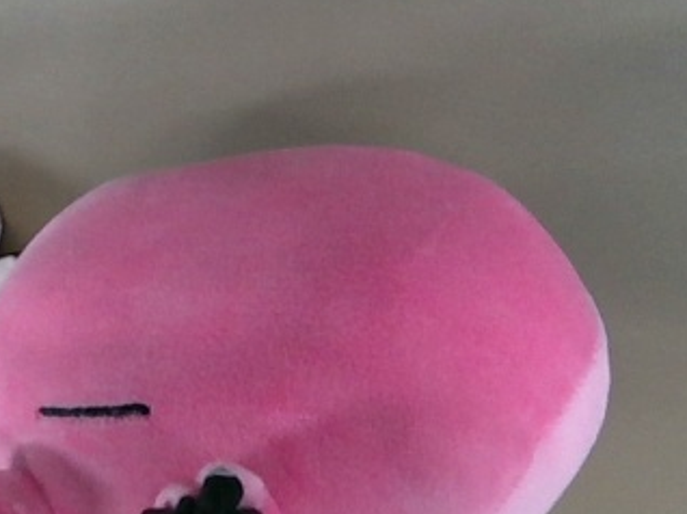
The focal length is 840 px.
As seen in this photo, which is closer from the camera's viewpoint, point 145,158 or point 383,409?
point 383,409

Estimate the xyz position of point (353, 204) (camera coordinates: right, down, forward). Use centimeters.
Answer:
(0.2, -1.4, 22.3)

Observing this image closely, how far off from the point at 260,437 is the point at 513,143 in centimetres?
30.1

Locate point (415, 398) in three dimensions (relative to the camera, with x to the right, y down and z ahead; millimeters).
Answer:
(15, 31, 186)

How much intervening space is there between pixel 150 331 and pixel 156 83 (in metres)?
0.31

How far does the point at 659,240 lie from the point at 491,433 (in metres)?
0.29

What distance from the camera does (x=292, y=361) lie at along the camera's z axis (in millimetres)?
186

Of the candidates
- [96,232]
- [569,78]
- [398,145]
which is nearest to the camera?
[96,232]

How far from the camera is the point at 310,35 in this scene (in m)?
0.44

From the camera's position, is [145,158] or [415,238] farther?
[145,158]

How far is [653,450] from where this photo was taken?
501 mm

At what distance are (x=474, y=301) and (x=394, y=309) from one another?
0.02 meters

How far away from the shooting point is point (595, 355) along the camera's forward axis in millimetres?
211

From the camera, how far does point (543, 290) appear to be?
8.38 inches

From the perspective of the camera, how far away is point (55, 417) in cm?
18.3

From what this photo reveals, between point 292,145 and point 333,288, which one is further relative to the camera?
point 292,145

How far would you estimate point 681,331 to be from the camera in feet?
1.53

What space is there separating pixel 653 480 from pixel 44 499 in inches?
16.67

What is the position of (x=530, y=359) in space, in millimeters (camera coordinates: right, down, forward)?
(43, 24, 199)

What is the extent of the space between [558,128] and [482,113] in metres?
0.04

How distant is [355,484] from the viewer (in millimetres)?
175

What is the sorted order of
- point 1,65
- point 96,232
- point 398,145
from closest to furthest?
1. point 96,232
2. point 398,145
3. point 1,65

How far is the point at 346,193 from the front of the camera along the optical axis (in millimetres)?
227
